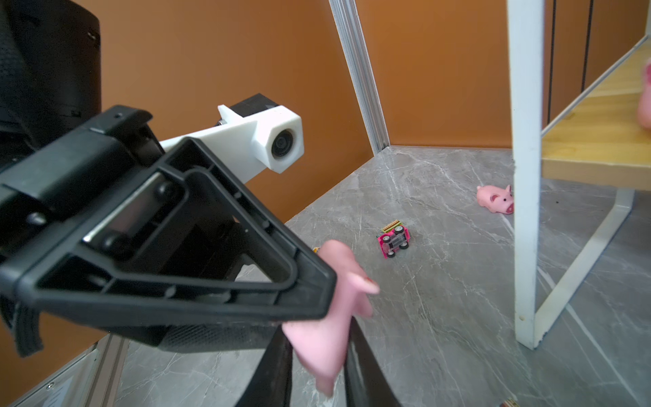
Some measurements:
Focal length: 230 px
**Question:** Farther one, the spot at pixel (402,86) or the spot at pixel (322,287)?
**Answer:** spot at pixel (402,86)

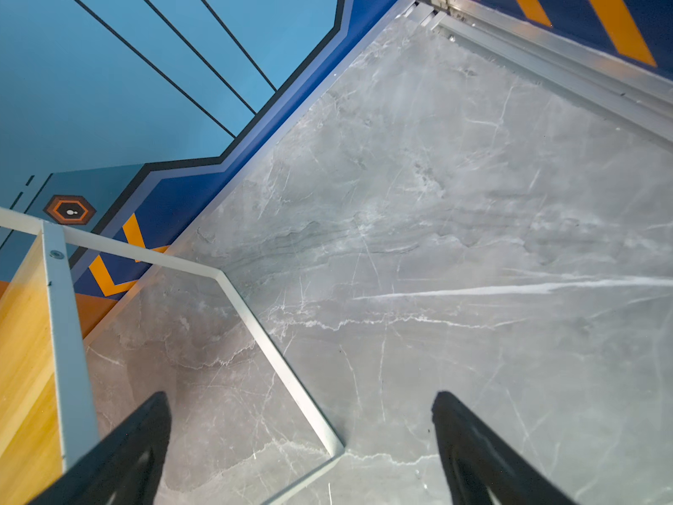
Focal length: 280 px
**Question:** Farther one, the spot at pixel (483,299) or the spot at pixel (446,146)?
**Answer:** spot at pixel (446,146)

